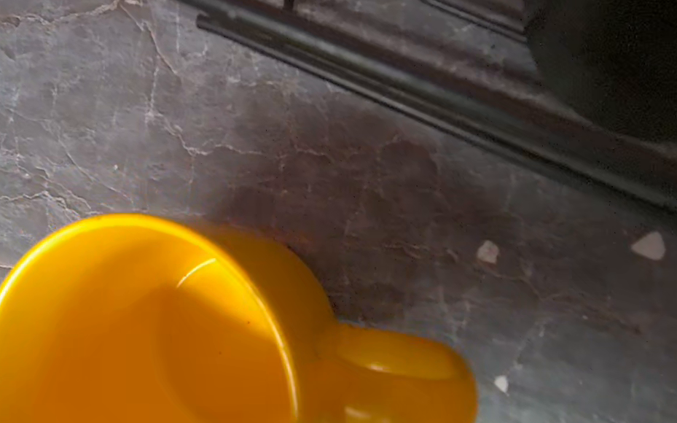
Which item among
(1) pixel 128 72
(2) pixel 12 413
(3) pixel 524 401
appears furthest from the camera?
(1) pixel 128 72

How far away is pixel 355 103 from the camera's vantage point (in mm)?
197

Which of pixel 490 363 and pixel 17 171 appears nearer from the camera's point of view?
pixel 490 363

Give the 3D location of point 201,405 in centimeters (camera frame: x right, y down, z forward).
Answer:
(-5.5, 7.2, 18.5)

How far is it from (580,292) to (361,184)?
0.08m

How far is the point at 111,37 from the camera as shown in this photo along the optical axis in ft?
0.68

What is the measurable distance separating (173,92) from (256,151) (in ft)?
0.15

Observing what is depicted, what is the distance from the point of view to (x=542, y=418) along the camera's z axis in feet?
0.60

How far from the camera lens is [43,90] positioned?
0.688 feet

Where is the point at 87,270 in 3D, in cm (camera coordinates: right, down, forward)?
(-6.8, 1.5, 12.1)

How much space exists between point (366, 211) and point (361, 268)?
20 millimetres

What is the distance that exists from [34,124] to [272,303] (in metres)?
0.18

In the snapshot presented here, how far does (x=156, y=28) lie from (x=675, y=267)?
208 millimetres

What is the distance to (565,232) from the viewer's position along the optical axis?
0.19 m

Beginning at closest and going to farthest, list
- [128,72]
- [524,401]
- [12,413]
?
[12,413] < [524,401] < [128,72]

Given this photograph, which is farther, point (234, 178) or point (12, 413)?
point (234, 178)

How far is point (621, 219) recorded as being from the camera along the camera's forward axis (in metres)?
0.19

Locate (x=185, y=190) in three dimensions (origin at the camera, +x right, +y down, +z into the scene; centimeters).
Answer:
(-6.6, -0.8, 20.1)

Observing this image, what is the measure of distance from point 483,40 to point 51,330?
17.0 centimetres

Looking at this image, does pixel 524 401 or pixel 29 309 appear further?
pixel 524 401

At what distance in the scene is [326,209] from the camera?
195 mm

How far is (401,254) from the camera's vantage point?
0.19 m

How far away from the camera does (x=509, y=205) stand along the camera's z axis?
0.19m
